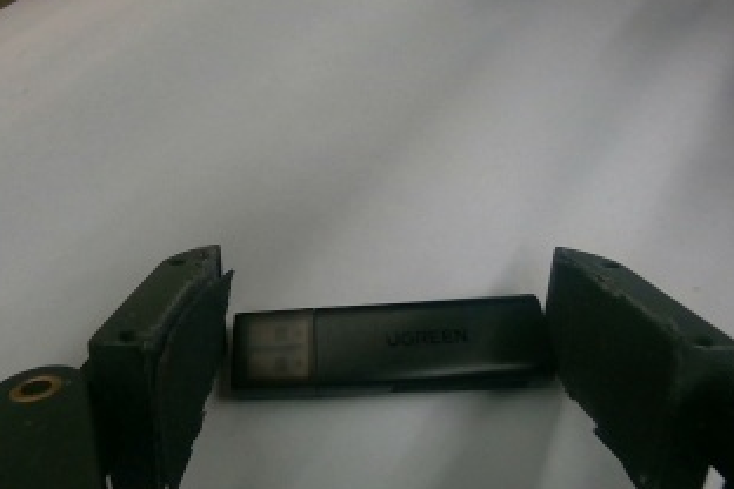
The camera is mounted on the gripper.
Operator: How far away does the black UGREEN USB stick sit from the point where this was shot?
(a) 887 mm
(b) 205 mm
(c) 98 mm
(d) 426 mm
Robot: c
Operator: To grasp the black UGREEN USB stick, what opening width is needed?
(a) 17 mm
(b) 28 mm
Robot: a
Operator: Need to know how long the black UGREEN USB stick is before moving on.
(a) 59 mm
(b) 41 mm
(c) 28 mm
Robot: a
